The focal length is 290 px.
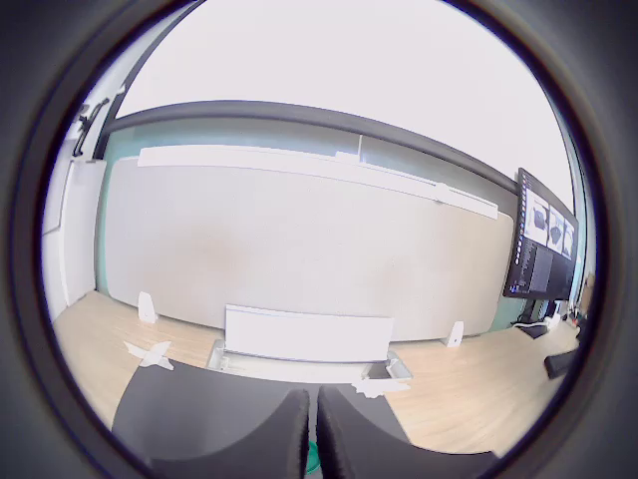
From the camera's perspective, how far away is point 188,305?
46.9 cm

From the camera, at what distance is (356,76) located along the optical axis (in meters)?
0.437

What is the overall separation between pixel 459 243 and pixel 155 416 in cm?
63.7

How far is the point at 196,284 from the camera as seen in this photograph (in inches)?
18.31

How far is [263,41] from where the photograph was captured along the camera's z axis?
1.309 feet

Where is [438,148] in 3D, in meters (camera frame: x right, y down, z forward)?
(0.243, -0.208, 0.507)

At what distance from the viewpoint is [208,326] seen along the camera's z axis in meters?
0.501

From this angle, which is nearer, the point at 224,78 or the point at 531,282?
the point at 224,78

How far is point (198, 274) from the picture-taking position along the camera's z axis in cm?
46.2

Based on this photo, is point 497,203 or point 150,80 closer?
point 150,80

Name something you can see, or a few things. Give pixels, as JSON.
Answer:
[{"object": "lid", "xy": [315, 465]}]

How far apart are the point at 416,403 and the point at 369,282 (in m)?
0.253

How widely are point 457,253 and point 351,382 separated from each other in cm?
33.6

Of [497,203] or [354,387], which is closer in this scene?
[354,387]

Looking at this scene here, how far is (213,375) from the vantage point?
0.355 m

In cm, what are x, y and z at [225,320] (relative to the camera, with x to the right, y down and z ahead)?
(-17.4, 13.3, 47.2)

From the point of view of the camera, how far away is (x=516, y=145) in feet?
1.717

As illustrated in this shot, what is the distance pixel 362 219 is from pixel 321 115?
0.666ft
